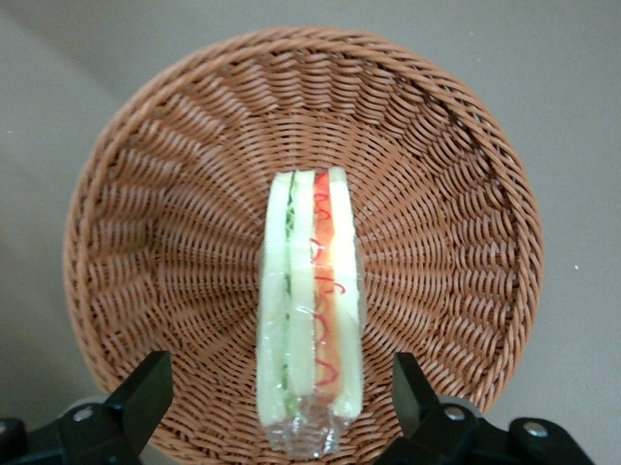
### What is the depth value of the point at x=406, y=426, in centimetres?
Somewhere near 12.4 centimetres.

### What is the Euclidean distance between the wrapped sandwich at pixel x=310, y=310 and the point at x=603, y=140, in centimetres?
roughly 26.2 centimetres

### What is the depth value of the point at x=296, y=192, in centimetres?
Depth: 23.0 centimetres.

